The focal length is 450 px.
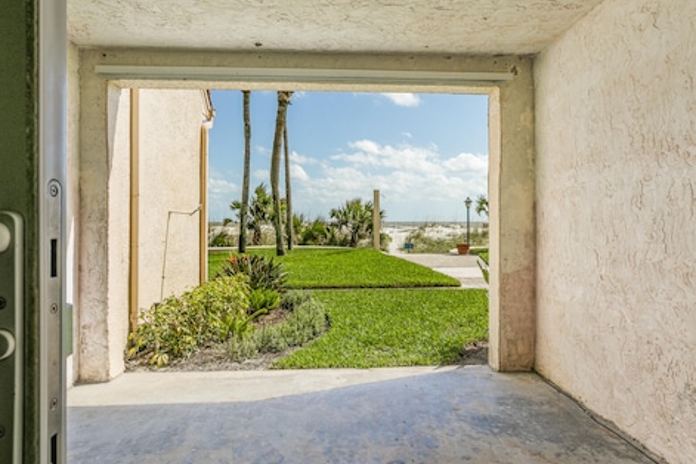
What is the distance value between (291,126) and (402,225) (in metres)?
7.43

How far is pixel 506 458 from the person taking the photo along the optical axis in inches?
102

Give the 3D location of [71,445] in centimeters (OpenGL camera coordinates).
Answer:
(-171, -132, -284)

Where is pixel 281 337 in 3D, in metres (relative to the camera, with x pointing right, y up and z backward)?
(-0.78, -1.24, -5.32)

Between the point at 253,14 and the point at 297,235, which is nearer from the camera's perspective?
the point at 253,14

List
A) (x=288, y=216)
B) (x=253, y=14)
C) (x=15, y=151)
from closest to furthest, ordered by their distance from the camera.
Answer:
(x=15, y=151) → (x=253, y=14) → (x=288, y=216)

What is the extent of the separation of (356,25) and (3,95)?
10.1 feet

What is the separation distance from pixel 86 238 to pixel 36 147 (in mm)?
3689

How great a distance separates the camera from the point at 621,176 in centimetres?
283

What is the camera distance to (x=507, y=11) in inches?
122

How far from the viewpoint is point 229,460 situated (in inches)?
104

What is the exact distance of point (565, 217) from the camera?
3550 millimetres

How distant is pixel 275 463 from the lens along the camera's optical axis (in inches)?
102

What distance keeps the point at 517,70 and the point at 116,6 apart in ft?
10.8

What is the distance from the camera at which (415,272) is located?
10727 mm

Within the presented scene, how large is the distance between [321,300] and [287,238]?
9.89m

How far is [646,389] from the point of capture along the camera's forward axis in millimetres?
2625

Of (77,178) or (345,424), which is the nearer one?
(345,424)

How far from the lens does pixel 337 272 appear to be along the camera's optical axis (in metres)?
10.7

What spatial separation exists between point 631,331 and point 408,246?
15.7 m

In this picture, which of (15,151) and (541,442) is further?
(541,442)

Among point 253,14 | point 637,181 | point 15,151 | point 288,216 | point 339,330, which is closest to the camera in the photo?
point 15,151

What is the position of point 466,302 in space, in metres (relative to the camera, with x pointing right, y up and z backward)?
(2.01, -1.18, -7.53)
